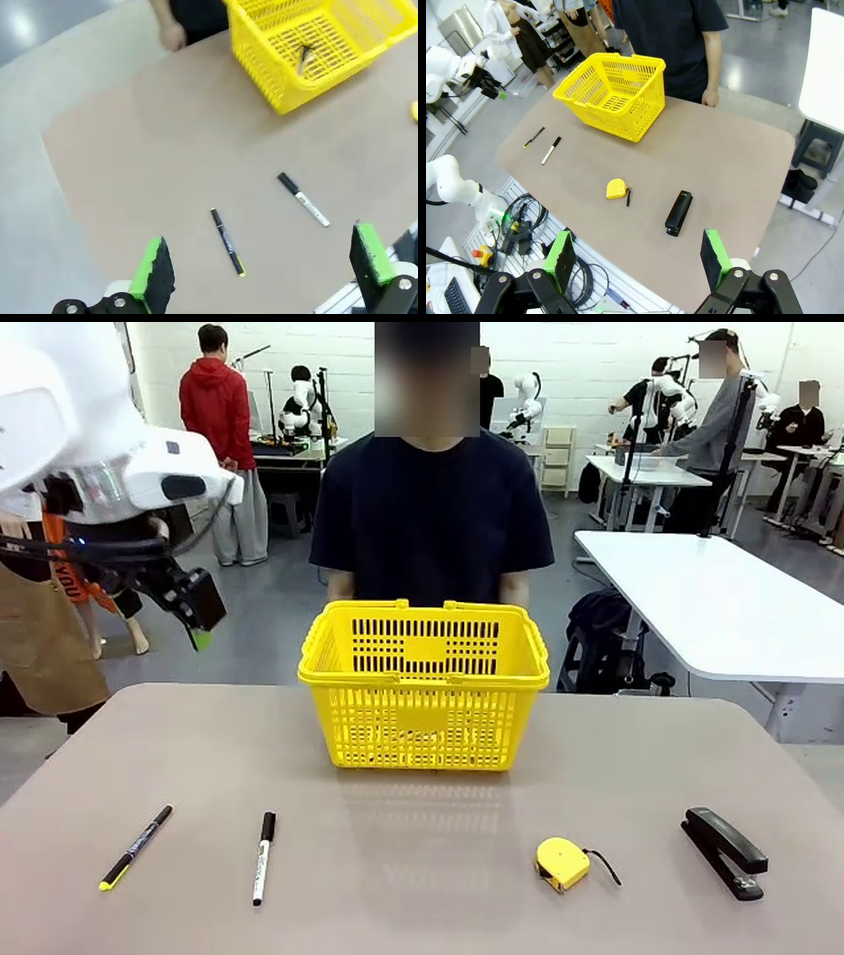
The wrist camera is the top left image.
[request] Tell me which of the point at (51, 93) and the point at (273, 159) is more distant from the lens. Reply in plain English.
[reply] I think the point at (51, 93).
[request] Is the pen near (228, 240) in excess of 100 cm from the lens? Answer yes or no.
[reply] no
[request] Is the point at (29, 278) or is the point at (295, 278) the farther one from the camera? Reply in plain English.
[reply] The point at (29, 278) is deeper.
